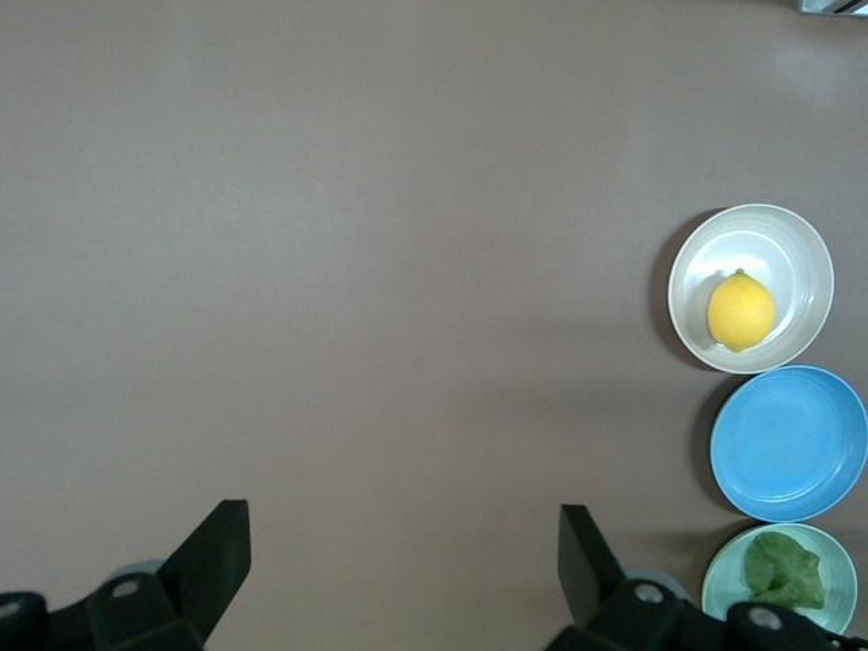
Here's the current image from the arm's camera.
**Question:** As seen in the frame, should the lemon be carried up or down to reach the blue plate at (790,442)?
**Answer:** down

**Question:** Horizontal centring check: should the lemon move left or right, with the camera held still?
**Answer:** left

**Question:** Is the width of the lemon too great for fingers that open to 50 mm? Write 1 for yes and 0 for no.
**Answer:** 1

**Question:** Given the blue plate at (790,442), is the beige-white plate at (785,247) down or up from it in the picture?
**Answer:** up

